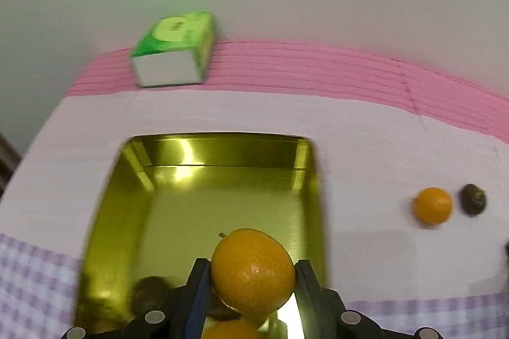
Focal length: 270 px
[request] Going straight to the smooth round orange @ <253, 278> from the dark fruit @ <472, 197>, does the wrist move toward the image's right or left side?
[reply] Left.
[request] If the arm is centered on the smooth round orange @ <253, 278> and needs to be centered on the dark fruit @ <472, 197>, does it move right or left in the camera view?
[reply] Right.
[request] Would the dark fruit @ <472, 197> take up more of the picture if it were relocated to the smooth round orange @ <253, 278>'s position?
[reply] Yes.
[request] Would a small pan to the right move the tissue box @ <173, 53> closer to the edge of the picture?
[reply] Yes.
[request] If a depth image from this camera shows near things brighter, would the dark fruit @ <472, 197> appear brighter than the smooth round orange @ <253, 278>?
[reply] No.
